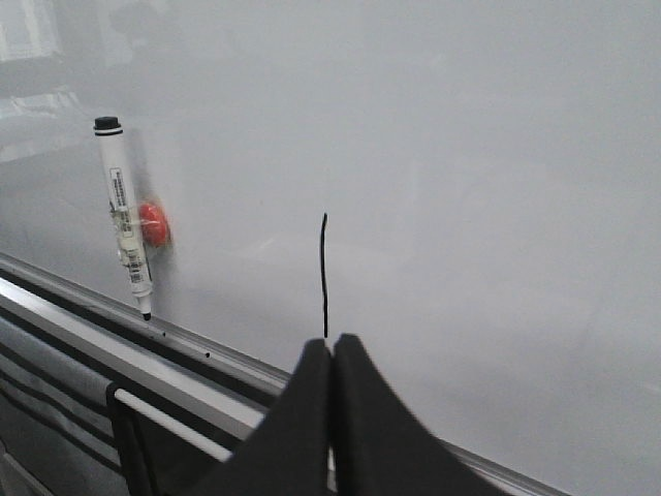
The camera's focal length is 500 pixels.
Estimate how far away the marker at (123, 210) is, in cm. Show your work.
Real span ~ 13.9 cm
Opposite edges: (106, 117), (145, 320)
Span in pixels = sqrt((145 - 106)**2 + (320 - 117)**2) = 207 px
Depth = focal length * real span / span in pixels = 500 * 13.9 / 207 = 33.6 cm
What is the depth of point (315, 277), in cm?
27.1
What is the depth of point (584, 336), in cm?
19.6
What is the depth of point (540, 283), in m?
0.198
